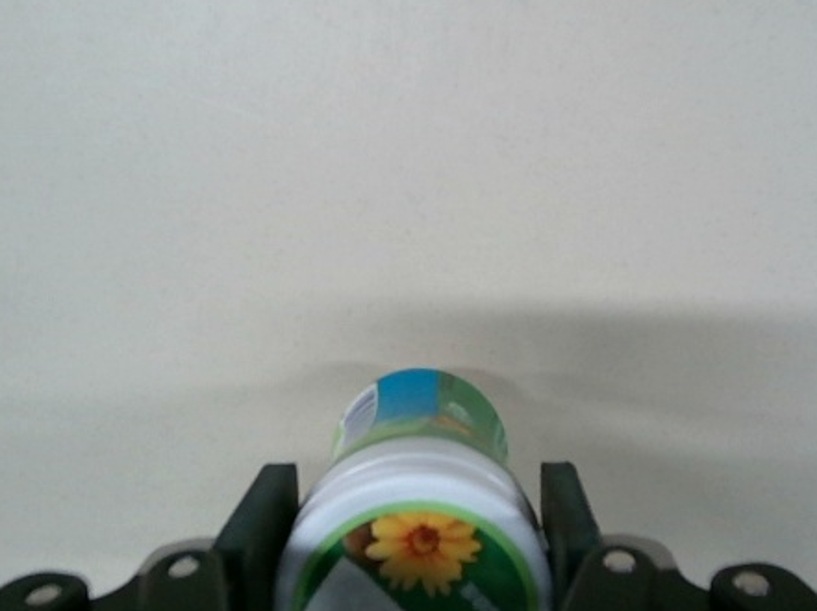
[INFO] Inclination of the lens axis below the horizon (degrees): 79 degrees
